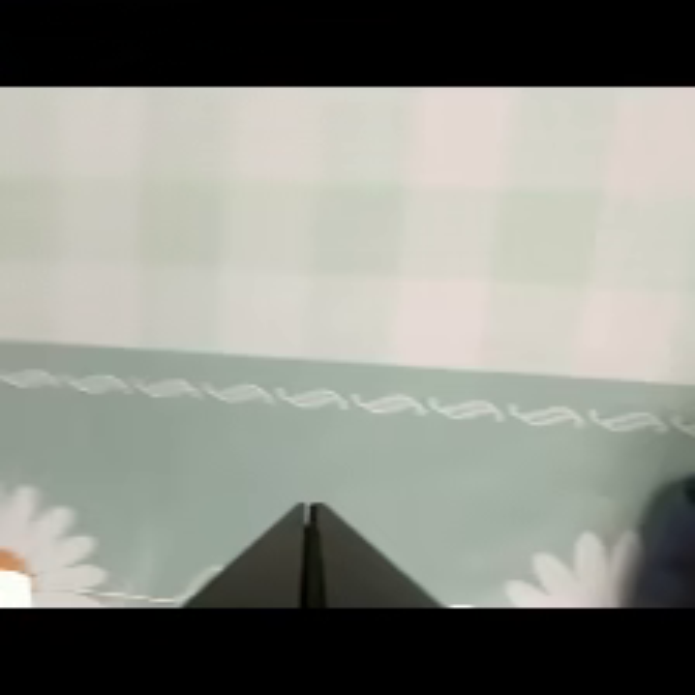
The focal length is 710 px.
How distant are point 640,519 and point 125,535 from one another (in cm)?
26.1

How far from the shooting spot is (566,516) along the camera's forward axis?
35.0 cm

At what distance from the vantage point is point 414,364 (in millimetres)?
337

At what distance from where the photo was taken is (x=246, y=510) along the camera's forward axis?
36.8 cm

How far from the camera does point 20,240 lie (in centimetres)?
34.4

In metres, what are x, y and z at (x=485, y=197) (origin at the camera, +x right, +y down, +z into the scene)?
(0.081, -0.083, 0.312)

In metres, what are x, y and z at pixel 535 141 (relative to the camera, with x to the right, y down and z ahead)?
(0.099, -0.105, 0.304)

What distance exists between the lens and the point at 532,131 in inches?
11.91

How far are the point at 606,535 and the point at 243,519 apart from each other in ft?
0.59

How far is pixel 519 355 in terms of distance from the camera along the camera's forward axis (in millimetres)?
330

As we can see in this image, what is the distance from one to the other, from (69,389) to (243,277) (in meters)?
0.11

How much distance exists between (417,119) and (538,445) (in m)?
0.16

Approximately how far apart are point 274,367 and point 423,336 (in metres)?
0.07

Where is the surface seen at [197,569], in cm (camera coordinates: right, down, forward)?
(-5.6, 9.8, 38.0)

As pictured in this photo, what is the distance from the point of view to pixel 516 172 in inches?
12.11

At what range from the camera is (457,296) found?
0.33 metres

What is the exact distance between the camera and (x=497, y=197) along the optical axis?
311mm

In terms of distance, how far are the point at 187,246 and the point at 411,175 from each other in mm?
107
